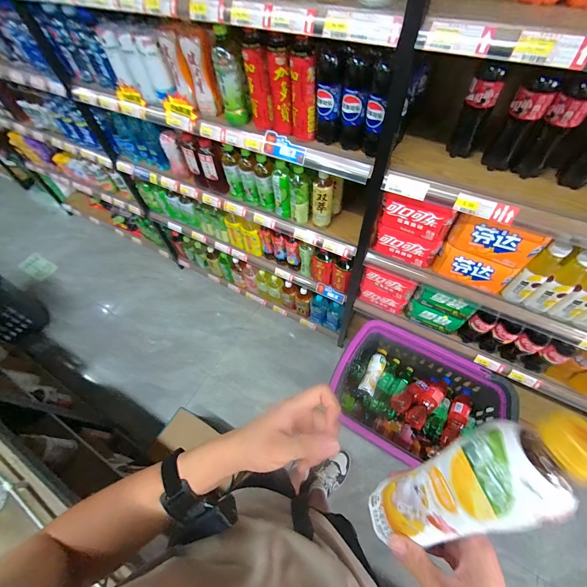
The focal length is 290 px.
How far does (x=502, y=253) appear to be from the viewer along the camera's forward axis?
709mm

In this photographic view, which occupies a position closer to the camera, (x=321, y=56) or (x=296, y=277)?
(x=321, y=56)

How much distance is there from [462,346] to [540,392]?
0.902 feet

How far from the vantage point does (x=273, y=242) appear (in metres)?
1.214

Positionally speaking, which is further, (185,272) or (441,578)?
(185,272)

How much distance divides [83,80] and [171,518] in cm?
141.9

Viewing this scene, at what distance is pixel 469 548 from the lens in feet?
0.863

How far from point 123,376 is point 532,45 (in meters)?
1.963

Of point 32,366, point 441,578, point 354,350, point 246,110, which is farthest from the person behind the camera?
point 32,366

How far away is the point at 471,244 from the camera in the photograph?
73.6cm

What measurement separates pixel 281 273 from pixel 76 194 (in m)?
1.824

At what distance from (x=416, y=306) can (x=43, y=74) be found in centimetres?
169.5

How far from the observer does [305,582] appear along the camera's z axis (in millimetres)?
343

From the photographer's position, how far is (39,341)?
5.476 ft

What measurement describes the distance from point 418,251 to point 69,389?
1.876 m

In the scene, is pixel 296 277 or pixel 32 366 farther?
pixel 32 366

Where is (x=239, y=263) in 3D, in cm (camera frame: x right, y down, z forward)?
(-29.6, -16.4, 158.4)

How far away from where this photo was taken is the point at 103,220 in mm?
2206

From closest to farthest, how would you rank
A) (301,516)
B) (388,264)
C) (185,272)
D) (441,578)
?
(441,578) → (301,516) → (388,264) → (185,272)

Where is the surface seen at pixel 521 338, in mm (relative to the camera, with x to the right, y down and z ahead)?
(734, 147, 928)

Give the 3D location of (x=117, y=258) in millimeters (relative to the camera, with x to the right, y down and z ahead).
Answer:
(-1257, -249, 2061)

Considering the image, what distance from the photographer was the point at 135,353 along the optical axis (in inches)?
66.38

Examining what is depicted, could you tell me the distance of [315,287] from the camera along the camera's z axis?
129.0 cm
